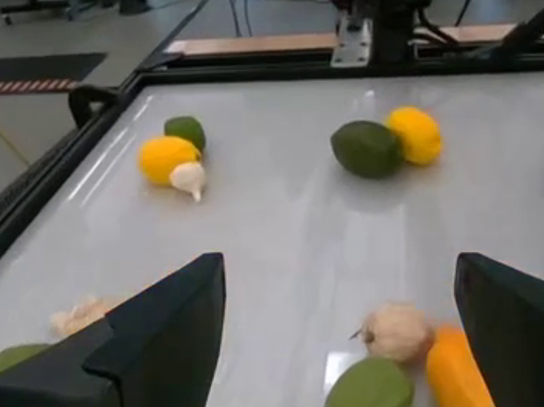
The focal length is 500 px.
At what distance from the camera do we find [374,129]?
0.48 m

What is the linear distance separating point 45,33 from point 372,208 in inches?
150.13

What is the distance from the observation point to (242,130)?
1.988ft

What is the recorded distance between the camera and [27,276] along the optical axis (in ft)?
1.50

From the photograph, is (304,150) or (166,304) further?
(304,150)

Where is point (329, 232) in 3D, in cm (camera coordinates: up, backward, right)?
(-2.6, -44.7, 5.1)

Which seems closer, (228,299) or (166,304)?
(166,304)

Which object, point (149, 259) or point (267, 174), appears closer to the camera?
point (149, 259)

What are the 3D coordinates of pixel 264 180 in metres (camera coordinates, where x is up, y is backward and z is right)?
(0.024, -0.523, -0.007)

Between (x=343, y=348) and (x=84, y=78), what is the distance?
2914 millimetres

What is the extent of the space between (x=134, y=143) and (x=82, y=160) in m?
0.06

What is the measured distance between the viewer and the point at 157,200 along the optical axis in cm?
52.2

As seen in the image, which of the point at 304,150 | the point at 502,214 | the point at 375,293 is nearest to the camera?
the point at 375,293

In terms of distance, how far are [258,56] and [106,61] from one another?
258.7 cm

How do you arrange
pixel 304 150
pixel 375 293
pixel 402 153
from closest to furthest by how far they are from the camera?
pixel 375 293
pixel 402 153
pixel 304 150

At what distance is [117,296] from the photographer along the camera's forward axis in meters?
0.42

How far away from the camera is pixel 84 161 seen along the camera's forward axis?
23.62 inches

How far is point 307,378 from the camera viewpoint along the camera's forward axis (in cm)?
33.9

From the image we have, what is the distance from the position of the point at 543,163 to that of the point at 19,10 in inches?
175.75

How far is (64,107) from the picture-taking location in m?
2.64

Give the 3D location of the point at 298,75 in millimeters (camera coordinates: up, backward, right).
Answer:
(178, -692, 37)

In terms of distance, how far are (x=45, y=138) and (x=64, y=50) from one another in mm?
1167

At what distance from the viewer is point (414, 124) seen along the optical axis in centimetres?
48.8
